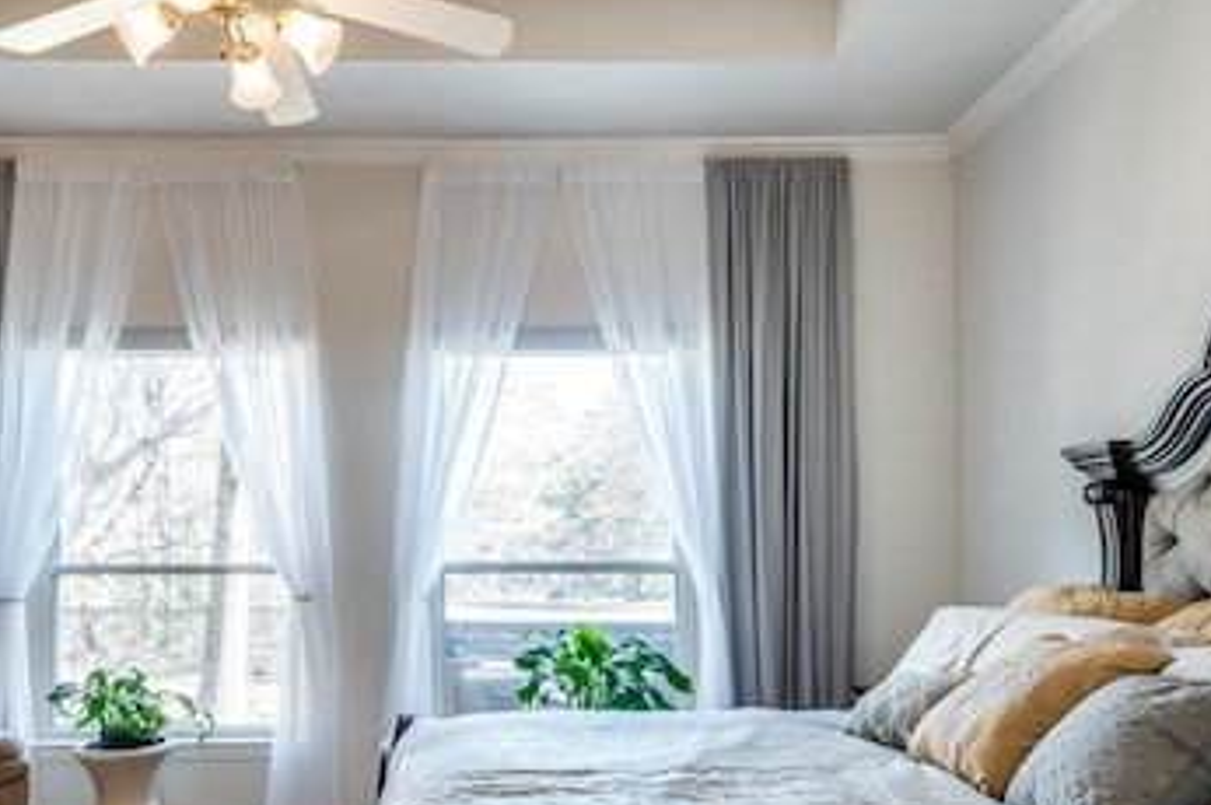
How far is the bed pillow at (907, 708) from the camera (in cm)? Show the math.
Opposite edges: (843, 730), (964, 677)
Real span ≈ 30.4 cm
Span in the image = √((964 − 843)² + (730 − 677)²) = 132 px
Focal length ≈ 1090 px
Depth = focal length × real span ÷ span in the image = 1090 × 30.4 ÷ 132 = 251.0 cm
